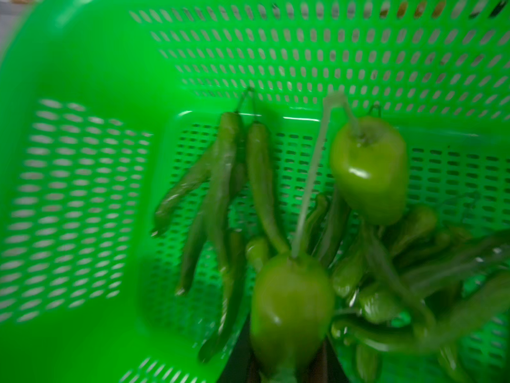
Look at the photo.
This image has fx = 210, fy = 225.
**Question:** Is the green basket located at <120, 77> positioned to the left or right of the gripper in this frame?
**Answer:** Looks like left.

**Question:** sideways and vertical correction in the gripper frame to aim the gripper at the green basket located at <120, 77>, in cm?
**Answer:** Move the gripper 11.5 cm left and 8.6 cm up.

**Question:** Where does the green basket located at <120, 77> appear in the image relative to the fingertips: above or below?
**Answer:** In the image, the green basket located at <120, 77> is above the fingertips.

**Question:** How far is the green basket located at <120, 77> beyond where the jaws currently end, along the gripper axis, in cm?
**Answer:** Around 10.3 cm forward.

